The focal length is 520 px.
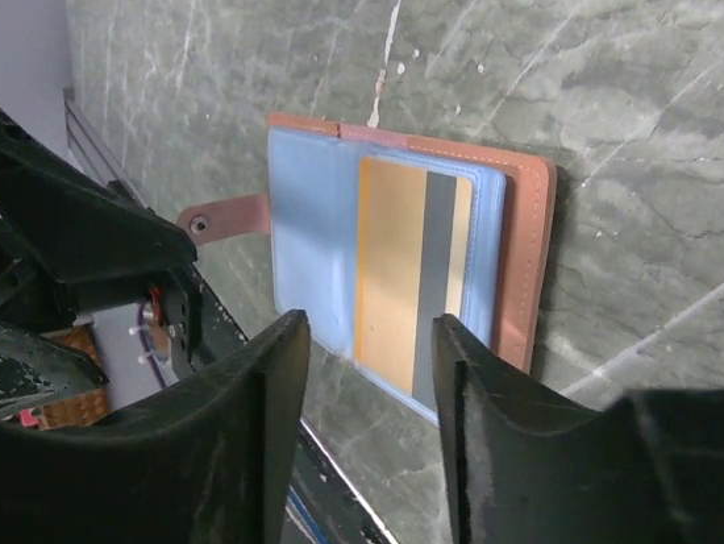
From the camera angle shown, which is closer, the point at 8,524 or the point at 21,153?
the point at 8,524

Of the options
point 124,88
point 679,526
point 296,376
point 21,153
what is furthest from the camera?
point 124,88

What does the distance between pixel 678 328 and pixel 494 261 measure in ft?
0.17

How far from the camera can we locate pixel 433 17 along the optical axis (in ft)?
0.53

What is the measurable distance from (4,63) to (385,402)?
0.58 metres

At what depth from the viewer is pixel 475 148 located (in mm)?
155

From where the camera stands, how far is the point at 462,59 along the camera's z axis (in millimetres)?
157

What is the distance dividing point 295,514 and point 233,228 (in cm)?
19.0

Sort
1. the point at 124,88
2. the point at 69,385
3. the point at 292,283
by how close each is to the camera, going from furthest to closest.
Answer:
the point at 124,88
the point at 292,283
the point at 69,385

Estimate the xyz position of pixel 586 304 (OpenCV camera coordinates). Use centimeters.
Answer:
(6.3, 0.9, 14.1)

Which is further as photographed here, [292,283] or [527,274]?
[292,283]

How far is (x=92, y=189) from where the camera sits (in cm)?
20.0

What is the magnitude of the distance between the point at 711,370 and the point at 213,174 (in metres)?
0.28

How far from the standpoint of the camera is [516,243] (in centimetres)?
14.6

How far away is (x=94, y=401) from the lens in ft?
1.97

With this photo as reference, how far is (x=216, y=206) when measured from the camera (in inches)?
10.41

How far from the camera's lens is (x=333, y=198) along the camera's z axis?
0.691ft

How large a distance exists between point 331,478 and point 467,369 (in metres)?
0.21

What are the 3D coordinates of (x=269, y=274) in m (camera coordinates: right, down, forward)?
(-0.051, 0.001, 0.292)

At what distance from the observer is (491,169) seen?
14.8cm

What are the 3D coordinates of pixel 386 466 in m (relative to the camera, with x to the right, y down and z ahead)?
(0.011, 0.089, 0.238)

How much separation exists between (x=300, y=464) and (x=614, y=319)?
89 mm

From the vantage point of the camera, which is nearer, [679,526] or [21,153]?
[679,526]
